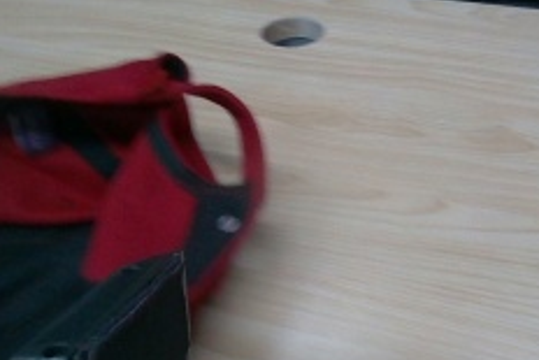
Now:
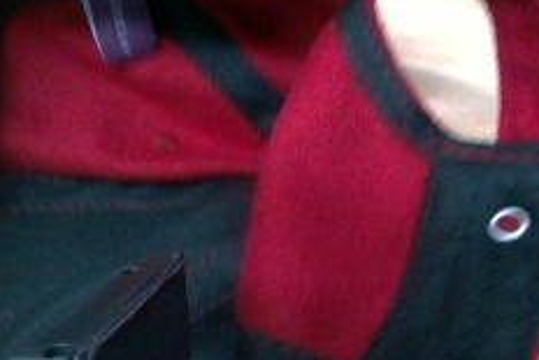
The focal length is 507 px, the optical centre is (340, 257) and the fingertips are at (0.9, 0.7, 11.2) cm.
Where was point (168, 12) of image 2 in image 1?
[64, 127]
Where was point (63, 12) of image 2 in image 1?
out of view
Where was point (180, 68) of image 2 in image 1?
[71, 158]
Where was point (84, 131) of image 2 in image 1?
[10, 196]
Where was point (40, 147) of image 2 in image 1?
out of view
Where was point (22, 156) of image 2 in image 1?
out of view
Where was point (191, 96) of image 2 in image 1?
[78, 174]
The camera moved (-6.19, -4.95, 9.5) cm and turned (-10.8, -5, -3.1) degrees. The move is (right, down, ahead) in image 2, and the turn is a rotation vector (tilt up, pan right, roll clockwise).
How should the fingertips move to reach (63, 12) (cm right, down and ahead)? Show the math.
Match in image 1: out of view, so can't triangulate
Depth by eye ≈ 15.1 cm
Right of the camera = (x - centre x) × depth / focal length = (63 - 340) × 15.1 / 507 = -8.2 cm
Down from the camera = (y - centre y) × depth / focal length = (12 - 257) × 15.1 / 507 = -7.3 cm
From the fingertips = (right, down, depth) - fingertips = (-8.2, -7.3, 15.1) - (0.9, 0.7, 11.2) = (-9.1, -8.0, 3.9) cm
If I closed now, would that point be between the fingertips? no
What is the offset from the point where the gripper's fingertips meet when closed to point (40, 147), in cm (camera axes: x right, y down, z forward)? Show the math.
Match in image 1: out of view, so can't triangulate
Depth by eye ≈ 15.3 cm
Right of the camera = (x - centre x) × depth / focal length = (40 - 340) × 15.3 / 507 = -9.1 cm
Down from the camera = (y - centre y) × depth / focal length = (147 - 257) × 15.3 / 507 = -3.3 cm
From the fingertips = (right, down, depth) - fingertips = (-9.1, -3.3, 15.3) - (0.9, 0.7, 11.2) = (-10.0, -4.0, 4.1) cm
If I closed now, would that point be between the fingertips? no
